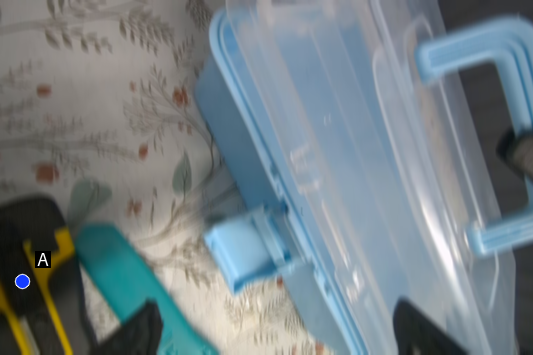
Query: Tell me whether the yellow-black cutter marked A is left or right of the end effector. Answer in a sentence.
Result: The side of the gripper that the yellow-black cutter marked A is on is the left.
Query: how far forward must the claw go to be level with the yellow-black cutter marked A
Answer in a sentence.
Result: The approach depth from the fingertips to the yellow-black cutter marked A is about 0.025m.
